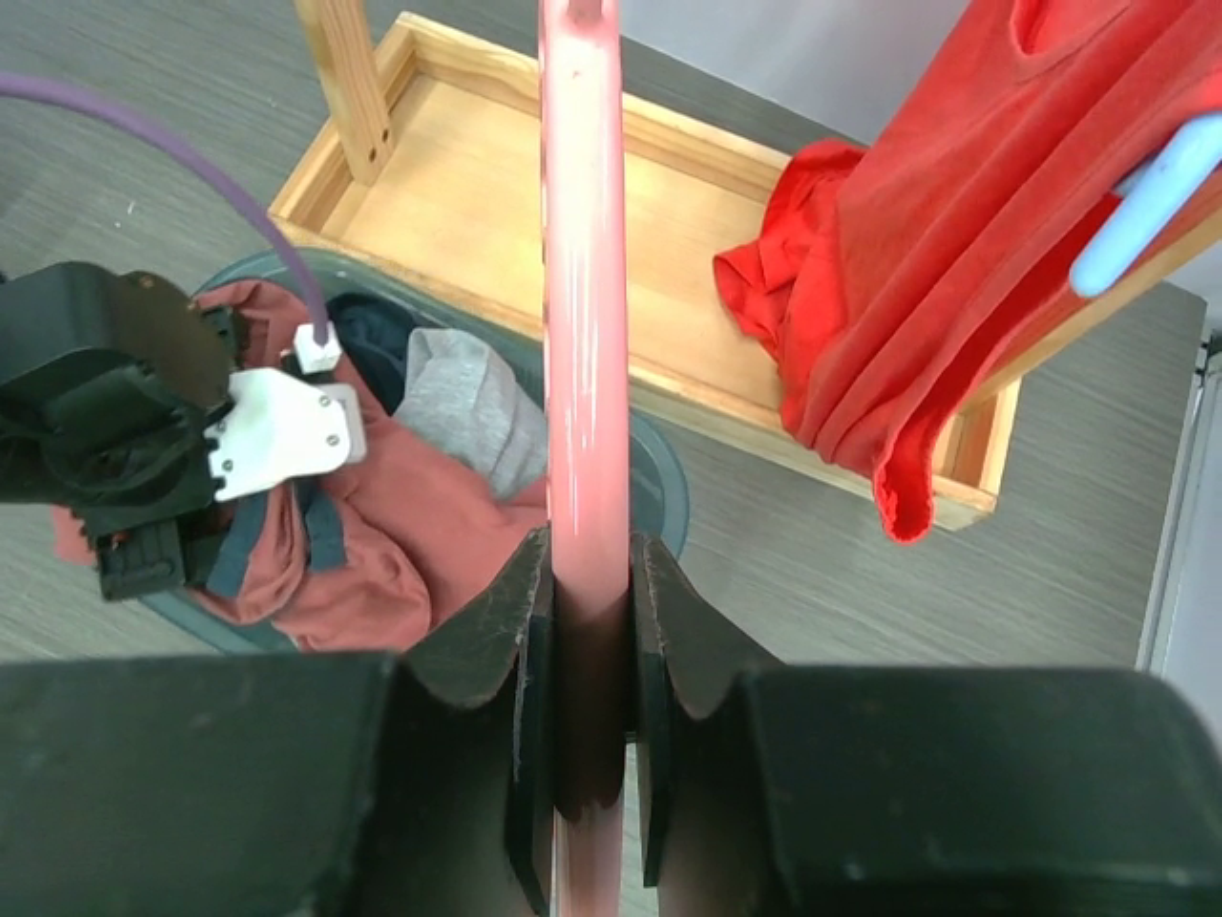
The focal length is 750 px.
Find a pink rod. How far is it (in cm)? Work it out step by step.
Location: (579, 29)
Edge pixels: (550, 459), (627, 457)
Size in the image = sqrt((627 - 550)**2 + (459 - 457)**2) = 77 px
Actual size ~ 1.1 cm
Distance = focal length * actual size / size in the image = 750 * 1.1 / 77 = 10.7 cm
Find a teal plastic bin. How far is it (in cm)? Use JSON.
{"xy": [659, 486], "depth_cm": 48.5}
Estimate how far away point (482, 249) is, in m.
0.60
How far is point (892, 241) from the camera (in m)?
0.37
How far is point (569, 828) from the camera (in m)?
0.11
